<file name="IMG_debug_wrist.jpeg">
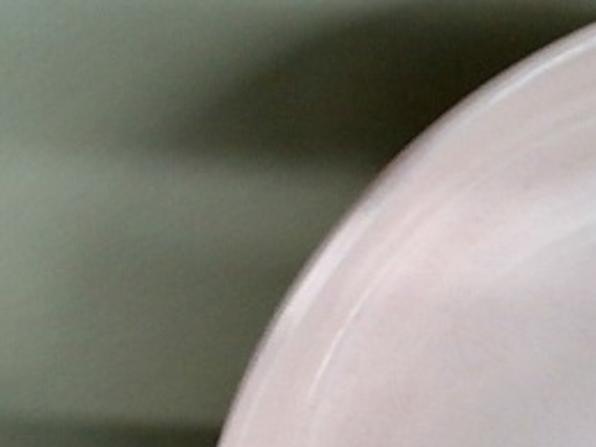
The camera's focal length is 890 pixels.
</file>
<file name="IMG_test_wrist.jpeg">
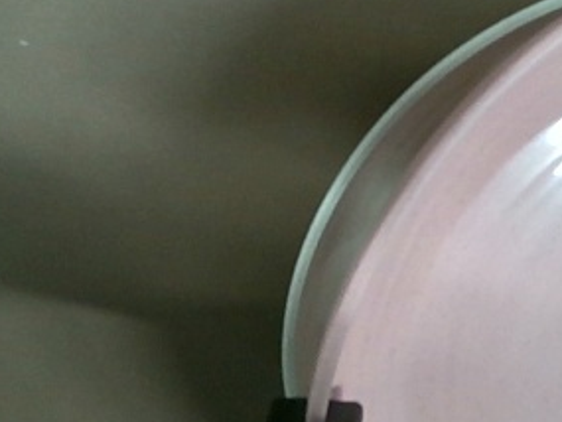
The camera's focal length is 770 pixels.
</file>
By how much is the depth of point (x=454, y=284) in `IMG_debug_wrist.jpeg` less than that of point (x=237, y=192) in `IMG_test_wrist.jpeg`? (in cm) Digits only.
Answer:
3.7
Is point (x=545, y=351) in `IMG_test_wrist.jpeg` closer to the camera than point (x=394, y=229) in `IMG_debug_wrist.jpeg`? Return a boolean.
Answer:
false
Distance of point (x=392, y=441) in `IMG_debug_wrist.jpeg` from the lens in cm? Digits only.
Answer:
17.4
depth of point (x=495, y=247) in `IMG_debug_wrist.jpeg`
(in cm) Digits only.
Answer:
16.5
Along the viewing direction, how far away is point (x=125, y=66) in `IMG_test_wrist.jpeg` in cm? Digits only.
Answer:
18.7
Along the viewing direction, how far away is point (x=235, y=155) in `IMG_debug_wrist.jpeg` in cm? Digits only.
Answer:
17.4
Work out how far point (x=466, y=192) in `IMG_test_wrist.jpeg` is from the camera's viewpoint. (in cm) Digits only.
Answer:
16.1
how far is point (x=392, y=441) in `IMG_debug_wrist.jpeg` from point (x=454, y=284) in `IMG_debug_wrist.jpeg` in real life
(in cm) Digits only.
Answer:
3.4
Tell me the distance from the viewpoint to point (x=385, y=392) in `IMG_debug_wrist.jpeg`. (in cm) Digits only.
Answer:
17.0
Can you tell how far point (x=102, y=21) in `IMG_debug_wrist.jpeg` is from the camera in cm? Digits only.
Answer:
16.5
